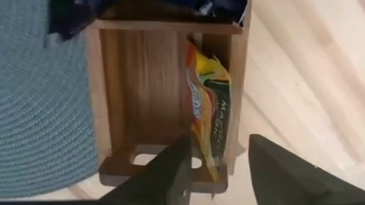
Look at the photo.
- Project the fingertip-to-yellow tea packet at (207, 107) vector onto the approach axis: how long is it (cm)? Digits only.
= 2.4
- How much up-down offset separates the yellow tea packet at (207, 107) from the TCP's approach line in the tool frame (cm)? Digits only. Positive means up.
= 0.7
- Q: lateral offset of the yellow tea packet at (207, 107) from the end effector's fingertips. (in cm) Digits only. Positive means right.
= -0.5
